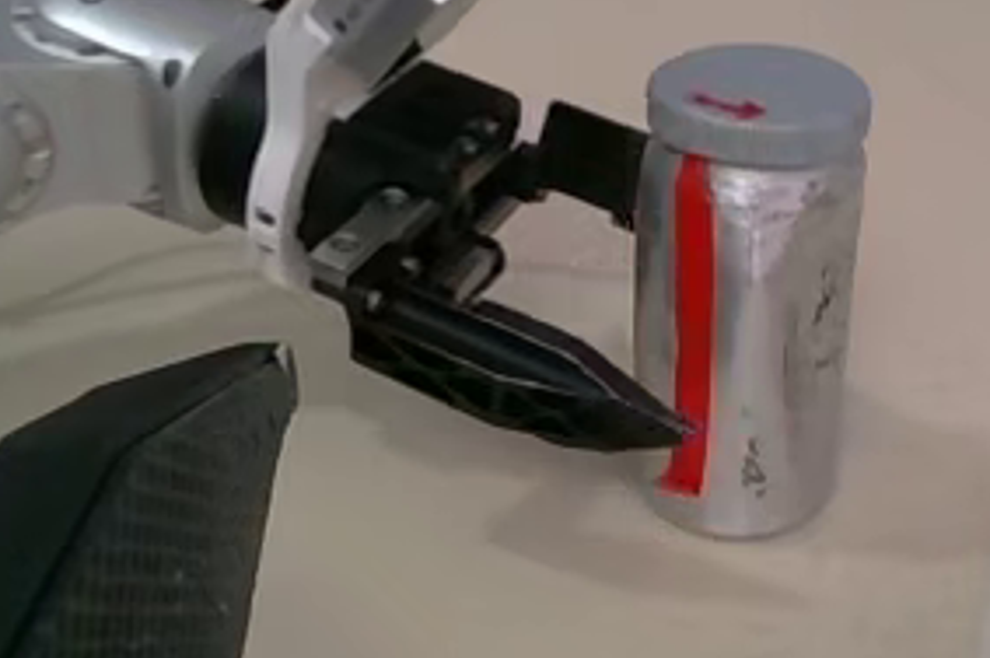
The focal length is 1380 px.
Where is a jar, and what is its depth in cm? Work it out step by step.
Pixel: (750, 295)
Opposite edges: (718, 535), (764, 47)
Span in pixels = √((764 - 718)² + (535 - 47)²) = 490 px
Actual span ≈ 11.7 cm
Depth = focal length · actual span / span in pixels = 1380 · 11.7 / 490 = 33.0 cm
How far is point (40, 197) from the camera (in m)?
0.326
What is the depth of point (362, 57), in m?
0.300
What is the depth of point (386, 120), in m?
0.322
